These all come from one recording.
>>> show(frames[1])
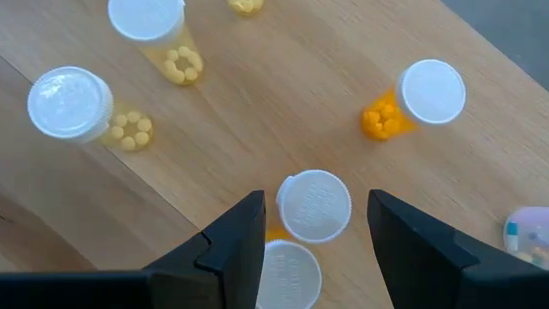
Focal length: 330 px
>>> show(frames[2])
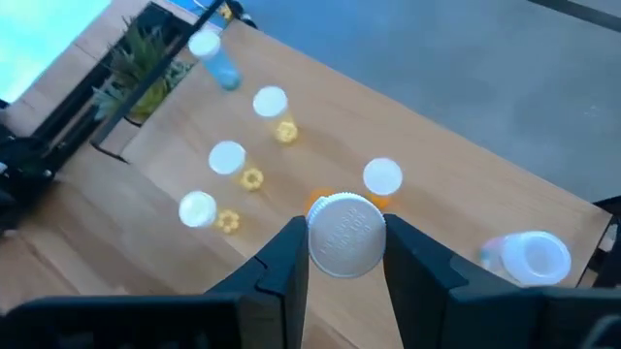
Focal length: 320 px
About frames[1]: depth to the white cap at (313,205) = 12 cm
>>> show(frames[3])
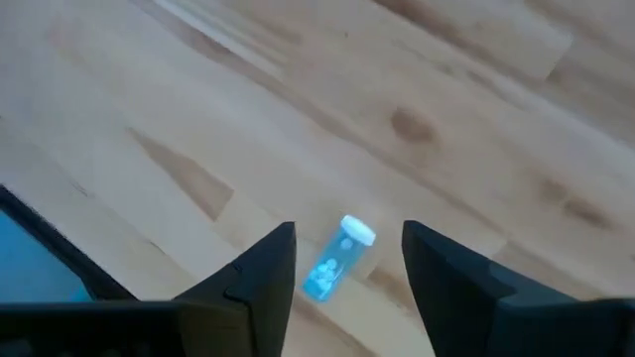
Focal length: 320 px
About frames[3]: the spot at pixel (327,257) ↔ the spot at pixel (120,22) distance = 28 cm
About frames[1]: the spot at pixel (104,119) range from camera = 12 cm
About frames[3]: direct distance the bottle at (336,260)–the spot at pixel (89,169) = 24 cm
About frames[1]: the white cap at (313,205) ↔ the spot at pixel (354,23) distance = 12 cm
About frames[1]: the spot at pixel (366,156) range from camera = 18 cm
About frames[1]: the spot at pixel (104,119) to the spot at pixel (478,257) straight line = 12 cm
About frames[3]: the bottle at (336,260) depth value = 25 cm
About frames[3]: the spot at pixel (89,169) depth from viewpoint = 29 cm
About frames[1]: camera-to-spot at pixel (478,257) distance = 6 cm
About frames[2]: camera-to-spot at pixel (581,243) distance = 24 cm
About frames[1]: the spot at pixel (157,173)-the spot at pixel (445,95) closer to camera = the spot at pixel (445,95)
